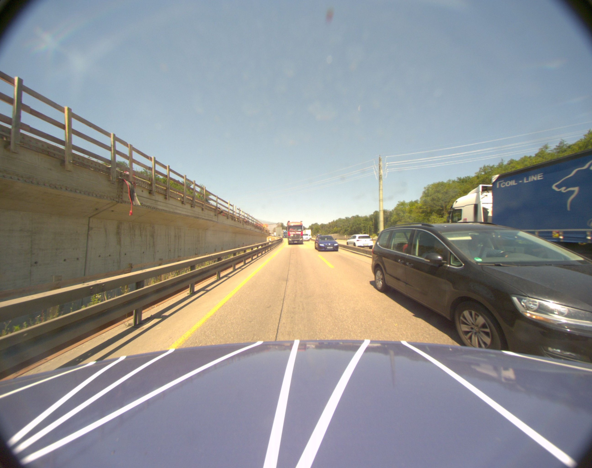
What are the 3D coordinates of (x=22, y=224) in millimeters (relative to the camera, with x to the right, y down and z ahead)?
(-7511, -313, 5678)

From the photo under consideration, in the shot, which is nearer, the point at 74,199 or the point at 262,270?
the point at 74,199

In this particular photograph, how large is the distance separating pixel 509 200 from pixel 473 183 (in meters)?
88.8

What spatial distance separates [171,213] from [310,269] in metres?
7.78

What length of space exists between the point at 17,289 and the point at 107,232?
3.11m

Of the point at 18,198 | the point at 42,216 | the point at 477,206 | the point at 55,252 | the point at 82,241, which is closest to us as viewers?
the point at 18,198

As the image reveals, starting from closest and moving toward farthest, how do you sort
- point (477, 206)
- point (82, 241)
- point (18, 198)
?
point (18, 198) < point (82, 241) < point (477, 206)

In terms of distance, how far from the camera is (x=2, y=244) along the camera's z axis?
5.32m

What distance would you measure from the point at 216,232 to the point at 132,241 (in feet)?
34.7

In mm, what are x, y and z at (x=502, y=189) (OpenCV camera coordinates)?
(8962, -2067, 9094)

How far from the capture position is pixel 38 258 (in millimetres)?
6053

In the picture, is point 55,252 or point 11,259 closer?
point 11,259

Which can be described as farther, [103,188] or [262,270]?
[262,270]

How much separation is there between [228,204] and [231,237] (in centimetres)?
597

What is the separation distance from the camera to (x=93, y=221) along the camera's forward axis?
7.60 m

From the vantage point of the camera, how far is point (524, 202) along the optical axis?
318 inches

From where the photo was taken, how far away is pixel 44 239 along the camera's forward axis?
6181 millimetres

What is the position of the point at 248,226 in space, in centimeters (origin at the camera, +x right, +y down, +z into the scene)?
(-711, -140, 3025)

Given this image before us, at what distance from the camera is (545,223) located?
7400mm

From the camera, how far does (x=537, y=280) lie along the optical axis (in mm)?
2884

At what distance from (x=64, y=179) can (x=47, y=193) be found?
60 centimetres

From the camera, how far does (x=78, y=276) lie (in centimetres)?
716

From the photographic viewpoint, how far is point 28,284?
5.84 meters
